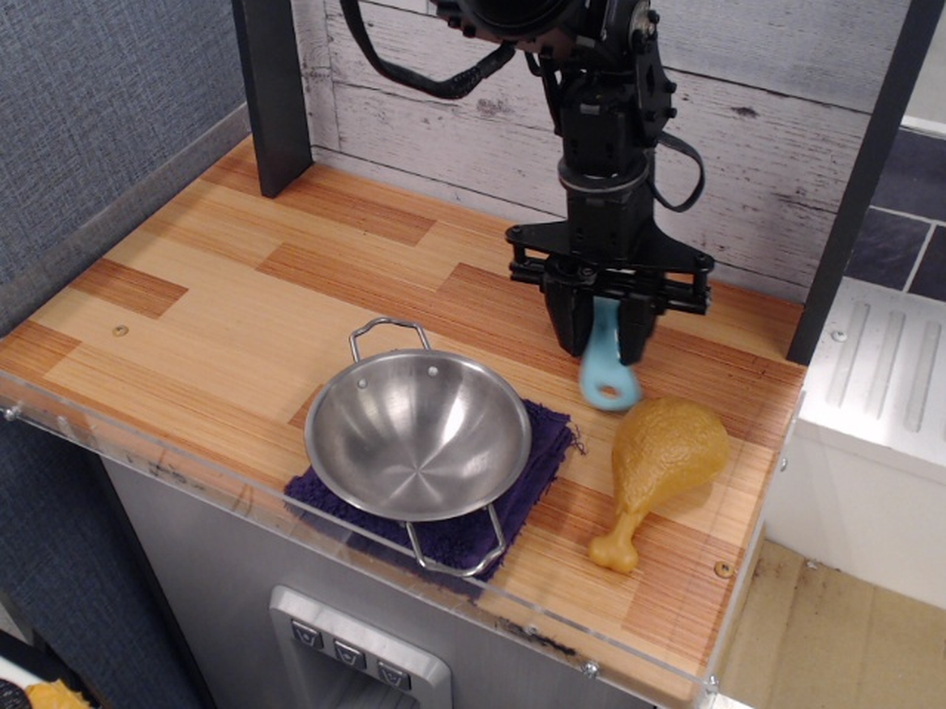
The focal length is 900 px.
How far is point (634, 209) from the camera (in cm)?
41.5
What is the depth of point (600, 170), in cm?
39.1
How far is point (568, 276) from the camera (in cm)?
44.8
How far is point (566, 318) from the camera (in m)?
0.459
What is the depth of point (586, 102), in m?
0.378
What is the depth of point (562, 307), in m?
0.454
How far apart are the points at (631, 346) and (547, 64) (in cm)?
15.1
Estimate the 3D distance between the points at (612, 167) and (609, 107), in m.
0.027
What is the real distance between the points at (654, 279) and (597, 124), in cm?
8.7
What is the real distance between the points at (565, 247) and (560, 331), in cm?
5.1
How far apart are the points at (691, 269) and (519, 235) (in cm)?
8.7
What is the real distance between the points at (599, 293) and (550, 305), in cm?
2.5
